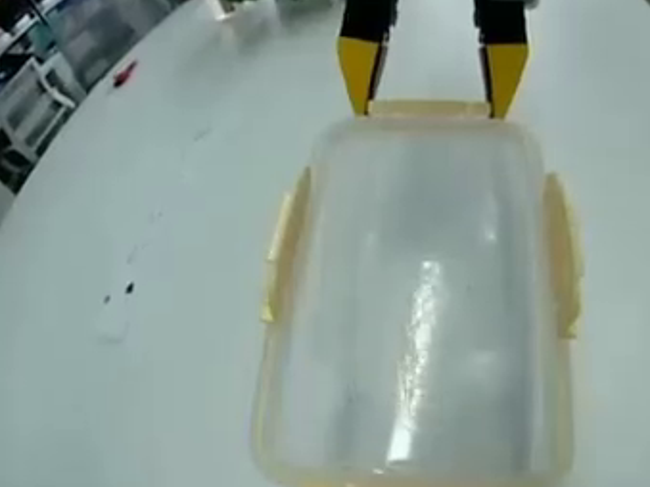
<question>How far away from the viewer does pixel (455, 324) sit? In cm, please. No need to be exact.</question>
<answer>~20 centimetres.</answer>
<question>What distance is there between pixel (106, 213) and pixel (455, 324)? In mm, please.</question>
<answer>~445 millimetres.</answer>
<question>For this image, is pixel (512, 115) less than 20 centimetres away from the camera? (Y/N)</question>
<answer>N.</answer>
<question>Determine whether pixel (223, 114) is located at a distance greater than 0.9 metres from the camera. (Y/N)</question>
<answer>N.</answer>
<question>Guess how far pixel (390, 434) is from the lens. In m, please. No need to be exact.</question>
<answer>~0.18 metres.</answer>
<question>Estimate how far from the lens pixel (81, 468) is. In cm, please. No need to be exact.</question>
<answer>~28 centimetres.</answer>
